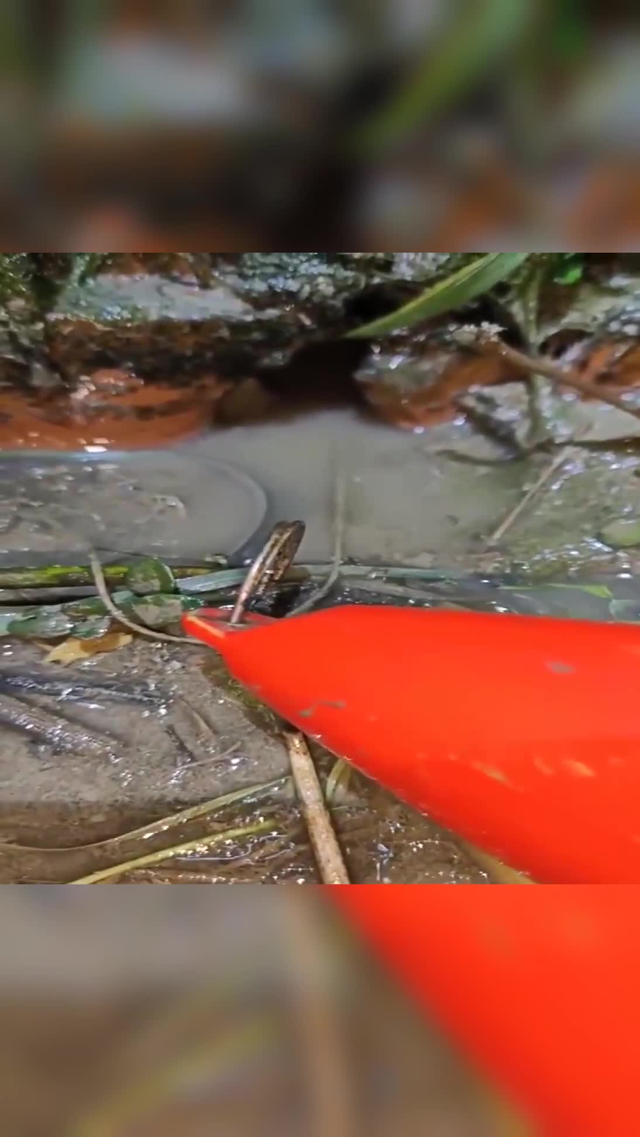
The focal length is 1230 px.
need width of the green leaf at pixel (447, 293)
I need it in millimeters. 11 mm
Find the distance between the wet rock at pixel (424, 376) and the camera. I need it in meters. 0.49 m
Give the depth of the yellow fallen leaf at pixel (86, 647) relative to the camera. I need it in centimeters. 48 cm
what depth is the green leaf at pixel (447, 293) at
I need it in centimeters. 46 cm
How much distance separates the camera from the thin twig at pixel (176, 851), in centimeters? 42 cm
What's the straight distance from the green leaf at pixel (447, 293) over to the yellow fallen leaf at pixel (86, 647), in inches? 8 in
